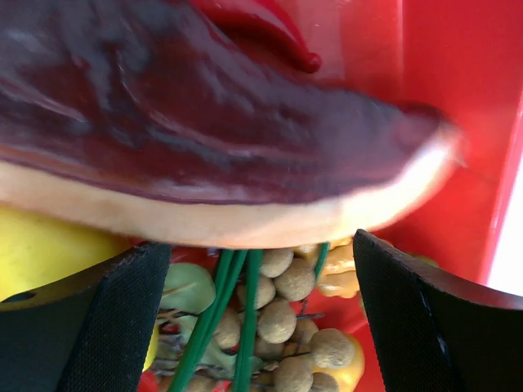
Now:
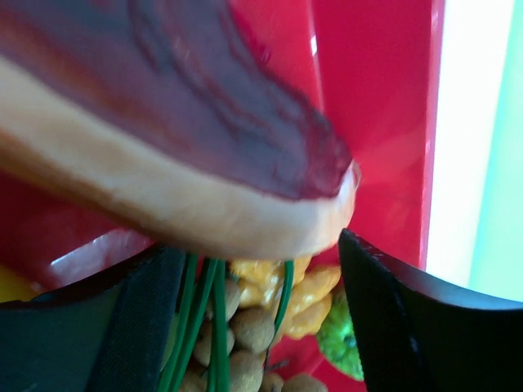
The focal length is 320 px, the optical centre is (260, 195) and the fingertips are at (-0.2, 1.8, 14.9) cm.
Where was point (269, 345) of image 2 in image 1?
[307, 297]
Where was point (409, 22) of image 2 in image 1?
out of view
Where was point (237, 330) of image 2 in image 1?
[280, 283]
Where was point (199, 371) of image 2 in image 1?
[239, 308]
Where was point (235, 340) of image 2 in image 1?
[277, 291]
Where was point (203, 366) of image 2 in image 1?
[242, 306]
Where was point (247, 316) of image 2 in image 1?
[290, 272]
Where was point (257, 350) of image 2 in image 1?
[297, 299]
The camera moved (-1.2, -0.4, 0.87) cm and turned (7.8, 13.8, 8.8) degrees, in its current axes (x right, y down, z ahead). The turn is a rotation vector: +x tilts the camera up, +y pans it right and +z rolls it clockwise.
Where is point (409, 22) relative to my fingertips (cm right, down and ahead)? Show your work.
Match in image 1: out of view, so can't triangulate
Depth: about 16.2 cm
Right of the camera: about 7.7 cm
Down from the camera: about -8.9 cm
Offset = (right, down, depth) - fingertips = (7.7, -8.9, 16.2) - (-0.2, 1.8, 14.9) = (7.9, -10.7, 1.3) cm
Between the fingers? no
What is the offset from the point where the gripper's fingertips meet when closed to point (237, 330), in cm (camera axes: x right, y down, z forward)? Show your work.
Match in image 1: (280, 283)
Lens distortion: small
Corrected for the turn = (280, 283) rotated by (-7.8, -13.8, -8.8) degrees = (219, 335)
Shift in x = 219 - 237 = -18 px
Pixels from centre = 219 - 260 = -41 px
Depth = (focal length * move right - pixels from centre * move ahead) / shift = (320 * (-1.2) - (-41) * 0.87) / (-18) = (-384 - (-35.67)) / (-18) = -348.33 / (-18) = 19.4 cm
Right of the camera = (x - centre x) * depth / focal length = (237 - 260) * 19.4 / 320 = -1.4 cm
Down from the camera = (y - centre y) * depth / focal length = (330 - 195) * 19.4 / 320 = 8.2 cm
Offset = (right, down, depth) - fingertips = (-1.4, 8.2, 19.4) - (-0.2, 1.8, 14.9) = (-1.2, 6.4, 4.5) cm
Between the fingers? no
